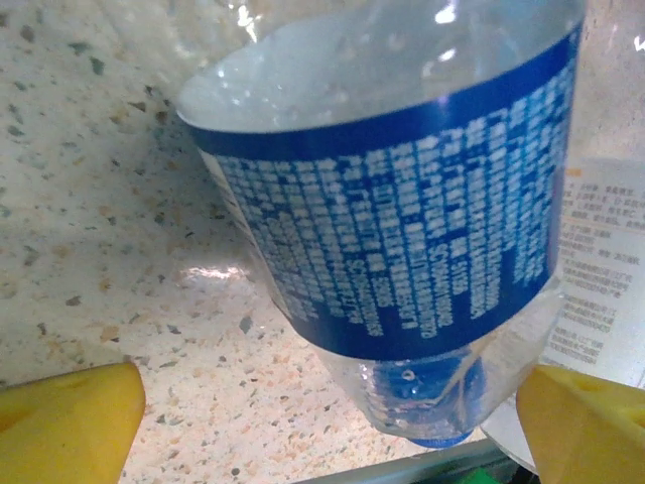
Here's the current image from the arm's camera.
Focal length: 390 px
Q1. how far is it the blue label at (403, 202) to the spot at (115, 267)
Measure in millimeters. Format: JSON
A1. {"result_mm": 63}

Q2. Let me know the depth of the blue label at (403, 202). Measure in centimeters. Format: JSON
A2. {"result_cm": 4.6}

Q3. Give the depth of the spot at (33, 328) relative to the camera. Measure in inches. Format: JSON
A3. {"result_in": 3.0}

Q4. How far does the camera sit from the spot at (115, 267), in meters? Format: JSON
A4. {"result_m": 0.080}

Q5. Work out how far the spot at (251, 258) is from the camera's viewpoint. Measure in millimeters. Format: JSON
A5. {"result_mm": 97}

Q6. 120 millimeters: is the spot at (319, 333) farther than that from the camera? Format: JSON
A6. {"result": false}

